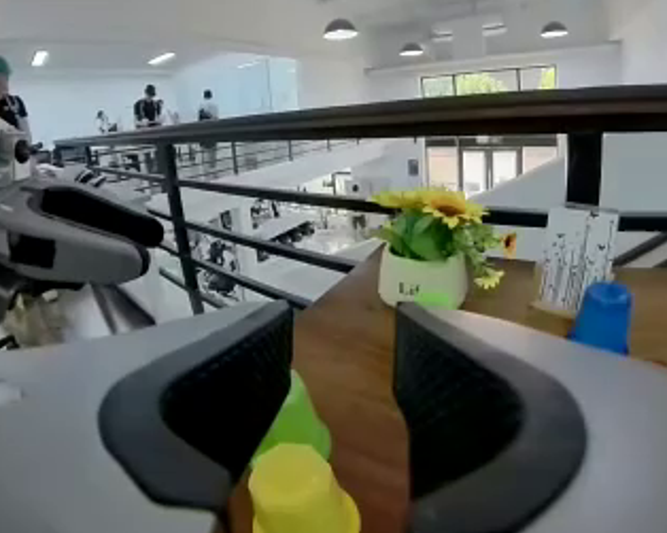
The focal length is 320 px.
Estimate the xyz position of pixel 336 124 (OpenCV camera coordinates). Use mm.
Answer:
(6, -316, 672)

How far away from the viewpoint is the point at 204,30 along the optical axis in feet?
11.405

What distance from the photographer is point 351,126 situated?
65.6 cm

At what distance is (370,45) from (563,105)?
5880 mm

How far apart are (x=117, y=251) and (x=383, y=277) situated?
1.175ft

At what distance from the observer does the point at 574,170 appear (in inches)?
18.28

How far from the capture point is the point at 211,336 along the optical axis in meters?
0.090

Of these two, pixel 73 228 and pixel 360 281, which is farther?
pixel 360 281

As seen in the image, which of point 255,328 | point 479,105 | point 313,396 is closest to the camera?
point 255,328

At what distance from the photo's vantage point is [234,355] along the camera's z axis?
0.291 feet

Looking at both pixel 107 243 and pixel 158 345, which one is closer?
pixel 158 345

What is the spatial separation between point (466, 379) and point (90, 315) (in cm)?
230.2

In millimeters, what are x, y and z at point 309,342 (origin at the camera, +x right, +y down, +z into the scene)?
(-31, 97, 427)

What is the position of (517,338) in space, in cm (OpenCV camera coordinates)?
(4.9, 2.2, 8.4)

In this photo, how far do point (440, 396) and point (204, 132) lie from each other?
42.83 inches

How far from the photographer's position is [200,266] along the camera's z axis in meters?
1.379

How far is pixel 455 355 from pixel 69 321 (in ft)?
7.593

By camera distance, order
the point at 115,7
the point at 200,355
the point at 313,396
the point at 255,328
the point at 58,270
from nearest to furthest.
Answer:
the point at 200,355 → the point at 255,328 → the point at 58,270 → the point at 313,396 → the point at 115,7

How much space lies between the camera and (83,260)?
16.7 cm

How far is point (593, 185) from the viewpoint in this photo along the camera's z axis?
0.455 meters

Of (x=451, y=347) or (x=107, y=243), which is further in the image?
(x=107, y=243)

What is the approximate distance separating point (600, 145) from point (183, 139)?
1.247m

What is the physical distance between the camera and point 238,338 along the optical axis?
0.092 metres
